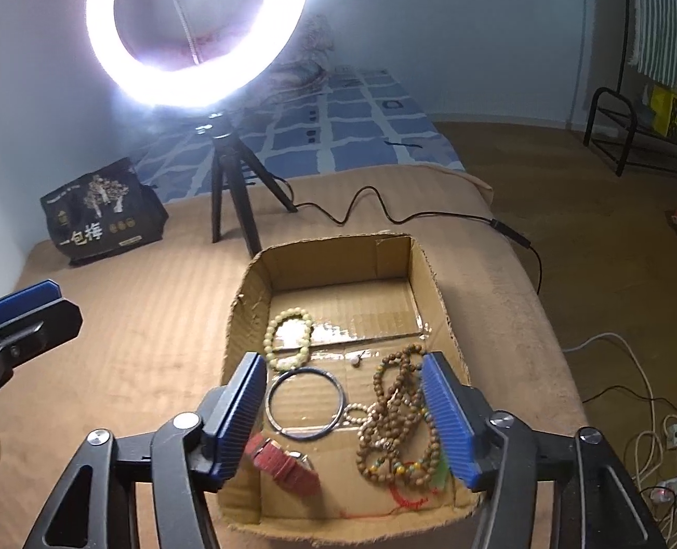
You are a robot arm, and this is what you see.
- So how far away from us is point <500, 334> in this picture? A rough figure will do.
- approximately 29 cm
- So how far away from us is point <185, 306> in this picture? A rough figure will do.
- approximately 37 cm
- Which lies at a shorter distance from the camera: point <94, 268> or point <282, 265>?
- point <282, 265>
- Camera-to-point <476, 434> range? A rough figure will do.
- approximately 7 cm
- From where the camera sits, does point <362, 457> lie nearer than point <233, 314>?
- yes
